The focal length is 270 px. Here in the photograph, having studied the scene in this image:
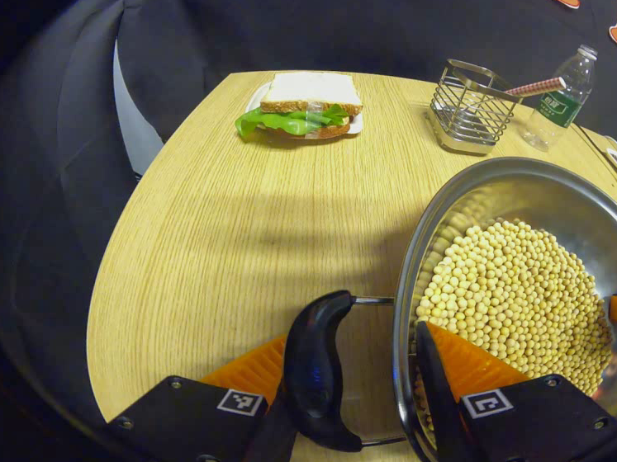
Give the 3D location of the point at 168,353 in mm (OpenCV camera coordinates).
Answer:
(-97, 91, 139)

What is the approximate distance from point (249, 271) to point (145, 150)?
0.680 meters

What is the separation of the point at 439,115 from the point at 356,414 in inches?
13.14

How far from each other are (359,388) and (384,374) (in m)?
0.018

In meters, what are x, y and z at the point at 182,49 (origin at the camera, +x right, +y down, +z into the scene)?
(-0.292, -0.414, 0.378)

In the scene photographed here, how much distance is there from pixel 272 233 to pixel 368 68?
0.448 metres

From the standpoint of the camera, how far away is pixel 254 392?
3.24 inches

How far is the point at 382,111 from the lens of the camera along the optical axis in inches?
11.72

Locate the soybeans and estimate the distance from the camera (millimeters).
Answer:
(517, 296), 144 millimeters

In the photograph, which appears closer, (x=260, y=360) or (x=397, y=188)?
(x=260, y=360)

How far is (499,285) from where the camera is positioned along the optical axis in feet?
0.489

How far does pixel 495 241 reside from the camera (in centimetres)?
16.6

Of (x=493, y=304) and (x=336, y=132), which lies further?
(x=336, y=132)

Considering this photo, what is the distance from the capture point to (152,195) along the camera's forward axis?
0.219m

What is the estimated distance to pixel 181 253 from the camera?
184mm

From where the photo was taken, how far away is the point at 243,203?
21.2cm

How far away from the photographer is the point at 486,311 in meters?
0.139

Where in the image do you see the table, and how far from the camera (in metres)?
(228, 230), 0.196 metres

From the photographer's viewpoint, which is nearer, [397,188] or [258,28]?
[397,188]

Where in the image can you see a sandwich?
[298, 107]
